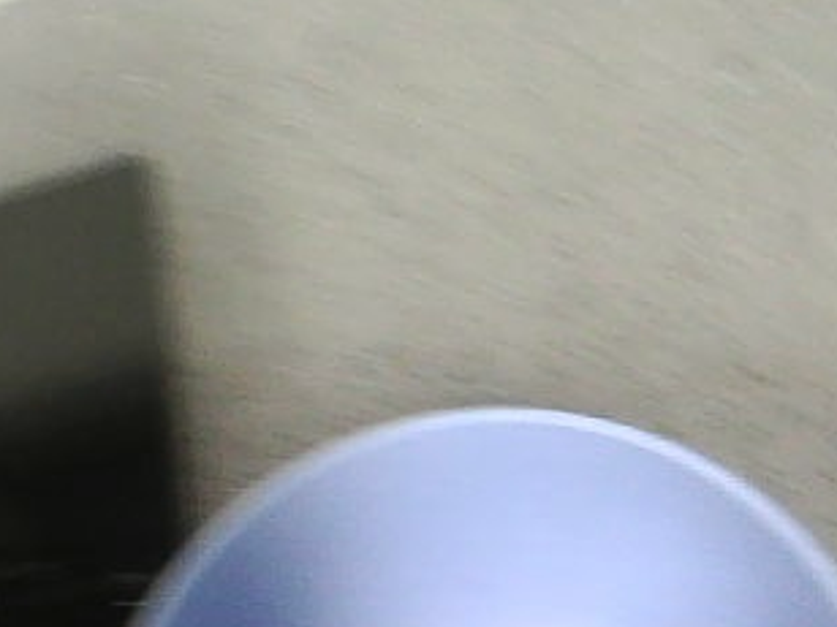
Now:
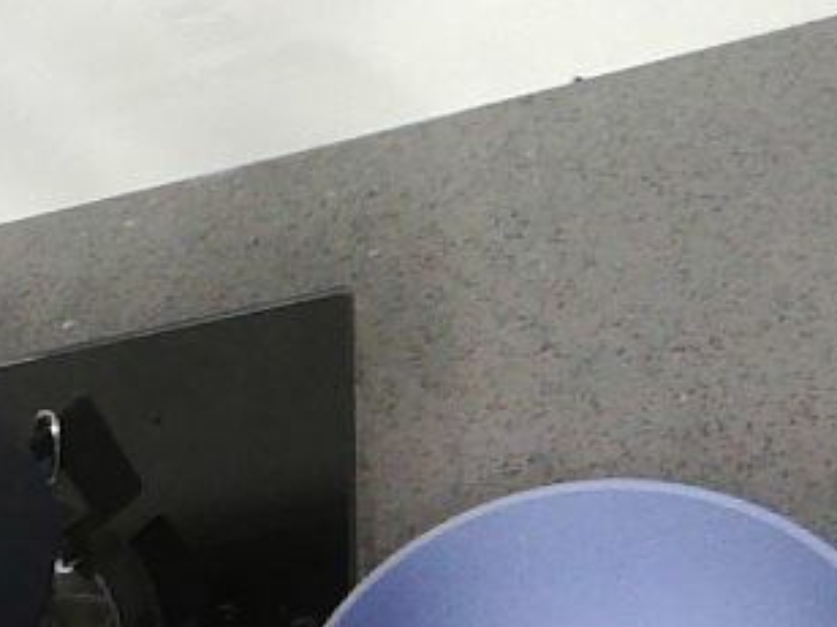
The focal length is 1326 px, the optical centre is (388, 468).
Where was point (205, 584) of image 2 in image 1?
[6, 542]
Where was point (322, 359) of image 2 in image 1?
[120, 242]
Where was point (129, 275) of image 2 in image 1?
out of view
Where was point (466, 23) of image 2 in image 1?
out of view
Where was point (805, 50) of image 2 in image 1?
out of view
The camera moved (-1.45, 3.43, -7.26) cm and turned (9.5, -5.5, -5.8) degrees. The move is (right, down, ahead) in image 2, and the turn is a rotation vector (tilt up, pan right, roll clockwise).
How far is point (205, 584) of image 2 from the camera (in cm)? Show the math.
Same point in image 1: (6, 542)
Lens distortion: small
Without the rotation = (6, 542) rotated by (-9.5, 5.5, 5.8) degrees = (118, 729)
Shift in y = 729 - 584 = 145 px
Pixels from centre = 729 - 468 = 261 px
Depth = (focal length · move down - pixels from centre · move ahead) / shift = (1326 · 3.43 - 261 · (-7.26)) / 145 = (4548.18 - (-1894.86)) / 145 = 6443.04 / 145 = 44.4 cm
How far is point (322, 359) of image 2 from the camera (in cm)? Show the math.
Same point in image 1: (120, 242)
Lens distortion: small
Without the rotation = (120, 242) rotated by (-9.5, 5.5, 5.8) degrees = (266, 447)
Shift in y = 447 - 359 = 88 px
Pixels from centre = 447 - 468 = -21 px
Depth = (focal length · move down - pixels from centre · move ahead) / shift = (1326 · 3.43 - (-21) · (-7.26)) / 88 = (4548.18 - 152.46) / 88 = 4395.72 / 88 = 50.0 cm
